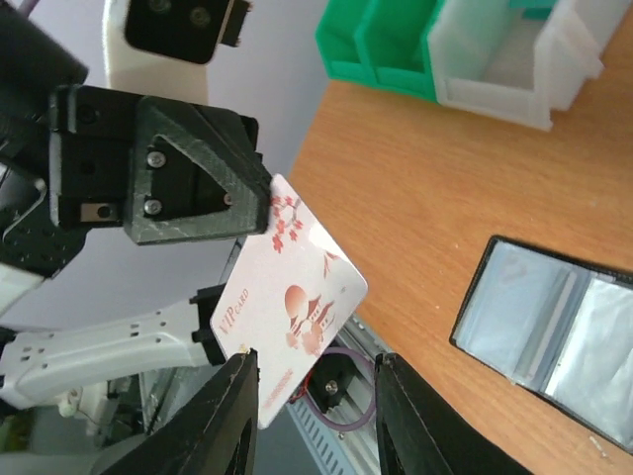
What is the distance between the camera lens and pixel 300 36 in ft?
2.15

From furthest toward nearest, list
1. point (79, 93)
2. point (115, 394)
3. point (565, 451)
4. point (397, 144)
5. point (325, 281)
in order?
point (115, 394) → point (397, 144) → point (565, 451) → point (79, 93) → point (325, 281)

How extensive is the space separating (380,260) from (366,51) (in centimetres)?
24.2

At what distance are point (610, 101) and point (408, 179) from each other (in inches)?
7.61

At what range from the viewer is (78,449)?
6.282 ft

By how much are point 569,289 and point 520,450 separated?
0.12 metres

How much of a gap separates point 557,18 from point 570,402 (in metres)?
0.26

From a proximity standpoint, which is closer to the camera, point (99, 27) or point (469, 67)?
point (469, 67)

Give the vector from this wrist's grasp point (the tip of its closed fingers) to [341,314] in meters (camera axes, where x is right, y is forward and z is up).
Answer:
(0.008, 0.020, 0.010)

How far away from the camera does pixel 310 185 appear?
607 mm

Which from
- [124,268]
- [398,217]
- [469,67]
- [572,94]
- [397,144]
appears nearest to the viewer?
[572,94]

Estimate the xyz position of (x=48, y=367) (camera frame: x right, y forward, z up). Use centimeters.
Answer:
(-26.2, 38.1, -13.2)

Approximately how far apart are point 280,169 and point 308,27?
0.25m

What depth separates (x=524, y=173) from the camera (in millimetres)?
331

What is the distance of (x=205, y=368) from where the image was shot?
742mm

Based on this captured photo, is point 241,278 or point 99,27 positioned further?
point 99,27

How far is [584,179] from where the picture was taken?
0.29 meters

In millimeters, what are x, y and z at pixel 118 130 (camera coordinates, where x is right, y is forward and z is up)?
(-84, 166, 45)

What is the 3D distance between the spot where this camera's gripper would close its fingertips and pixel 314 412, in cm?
39.5

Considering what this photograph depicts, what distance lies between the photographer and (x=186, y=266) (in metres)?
0.75

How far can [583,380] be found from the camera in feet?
0.84

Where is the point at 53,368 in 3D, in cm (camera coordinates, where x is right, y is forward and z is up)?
(-25.7, 38.1, -13.3)

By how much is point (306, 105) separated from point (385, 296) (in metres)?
0.42

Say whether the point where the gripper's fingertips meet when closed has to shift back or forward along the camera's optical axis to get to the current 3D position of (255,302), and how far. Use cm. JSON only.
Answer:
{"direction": "forward", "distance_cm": 5.3}

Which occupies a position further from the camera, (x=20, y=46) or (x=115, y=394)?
(x=115, y=394)

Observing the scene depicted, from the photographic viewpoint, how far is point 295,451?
1.572 ft

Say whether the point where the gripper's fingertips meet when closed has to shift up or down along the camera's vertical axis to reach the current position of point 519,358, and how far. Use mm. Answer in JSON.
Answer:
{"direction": "down", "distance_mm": 59}
